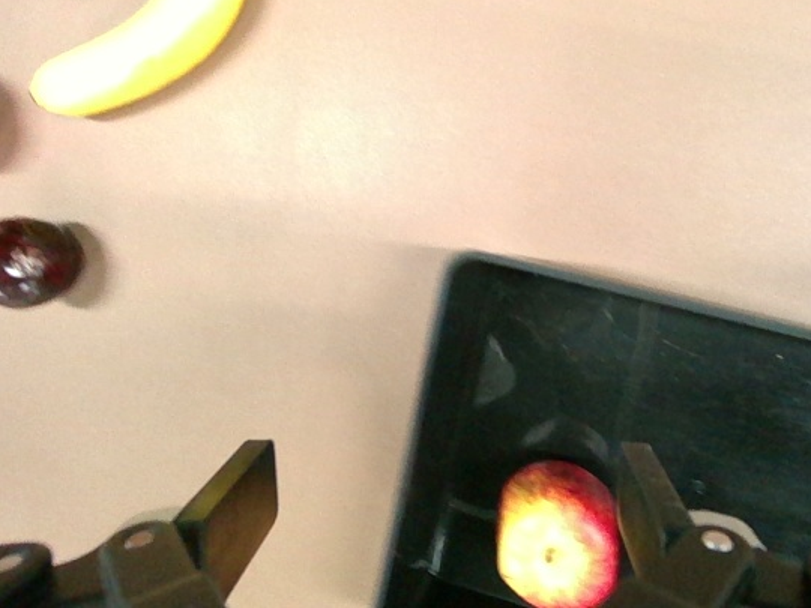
Measured left/right from the fingertips, the apple at (559, 533) sits 0.049 m right.
The apple at (559, 533) lies ahead of the gripper tips, along the gripper axis, by 0.128 m.
